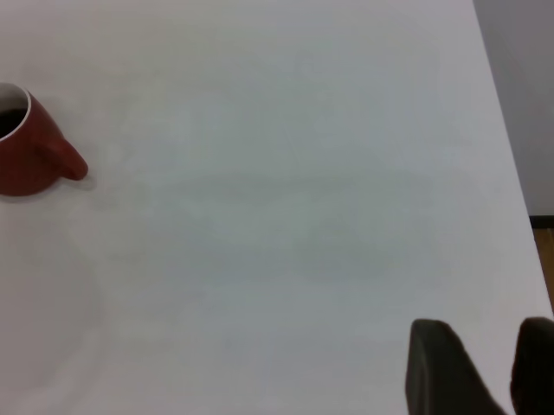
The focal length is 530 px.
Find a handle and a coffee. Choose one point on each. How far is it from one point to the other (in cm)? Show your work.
Handle: pixel (54, 147), depth ≈ 49.3 cm
Coffee: pixel (12, 117), depth ≈ 51.7 cm
Gap across the image ≈ 6.0 cm
Depth gap = 51.7 - 49.3 = 2.4 cm
Total distance = sqrt(gap across the image^2 + depth gap^2) = sqrt(6.0^2 + 2.4^2) = 6.5 cm
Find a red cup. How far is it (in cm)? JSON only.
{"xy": [37, 156], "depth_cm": 49.7}
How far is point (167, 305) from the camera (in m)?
0.49
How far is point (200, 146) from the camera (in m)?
0.58
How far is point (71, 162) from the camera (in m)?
0.52
